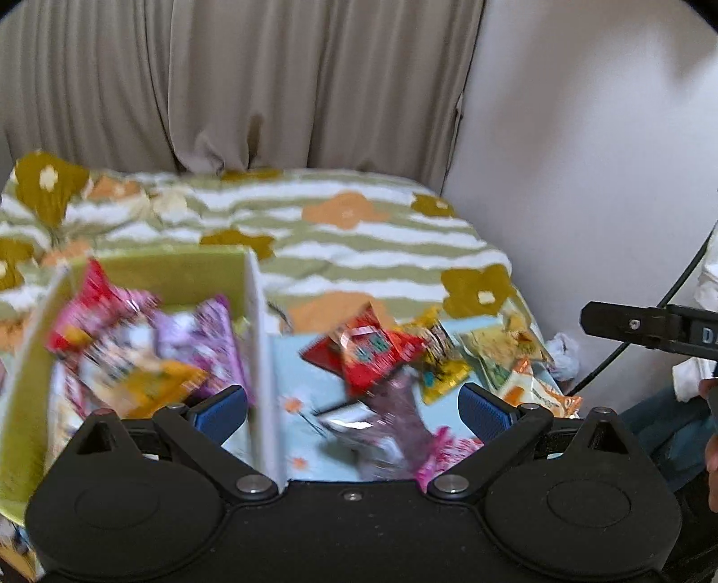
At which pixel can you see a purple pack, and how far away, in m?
[400, 404], 0.302 m

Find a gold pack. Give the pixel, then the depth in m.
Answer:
(442, 363), 0.415 m

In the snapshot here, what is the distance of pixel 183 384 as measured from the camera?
267mm

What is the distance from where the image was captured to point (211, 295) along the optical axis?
390 millimetres

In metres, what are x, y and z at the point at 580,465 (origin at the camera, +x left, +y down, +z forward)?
(-0.052, 0.035, 0.056)

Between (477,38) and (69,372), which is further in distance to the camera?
(477,38)

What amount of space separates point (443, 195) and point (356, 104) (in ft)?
2.052

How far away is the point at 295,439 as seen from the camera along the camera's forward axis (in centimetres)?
34.6

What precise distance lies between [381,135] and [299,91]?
1.384 ft

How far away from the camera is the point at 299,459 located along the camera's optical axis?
32.8 centimetres

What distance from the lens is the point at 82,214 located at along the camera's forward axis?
2.584 ft

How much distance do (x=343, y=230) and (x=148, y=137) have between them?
37.88 inches

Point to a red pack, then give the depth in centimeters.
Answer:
(364, 354), 36.9 centimeters

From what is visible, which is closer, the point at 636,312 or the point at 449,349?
the point at 636,312

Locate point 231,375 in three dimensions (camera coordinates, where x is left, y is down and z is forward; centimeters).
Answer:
(12.3, 6.6, 32.3)

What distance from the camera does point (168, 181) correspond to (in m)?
1.094

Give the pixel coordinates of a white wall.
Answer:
(584, 135)

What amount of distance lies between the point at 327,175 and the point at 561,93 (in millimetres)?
957

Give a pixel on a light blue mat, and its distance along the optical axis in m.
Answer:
[296,359], 0.426 m

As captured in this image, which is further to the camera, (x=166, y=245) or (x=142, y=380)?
(x=166, y=245)

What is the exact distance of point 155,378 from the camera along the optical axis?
9.54 inches

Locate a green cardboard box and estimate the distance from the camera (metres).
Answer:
[198,265], 0.366 metres

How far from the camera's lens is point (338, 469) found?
0.327 meters
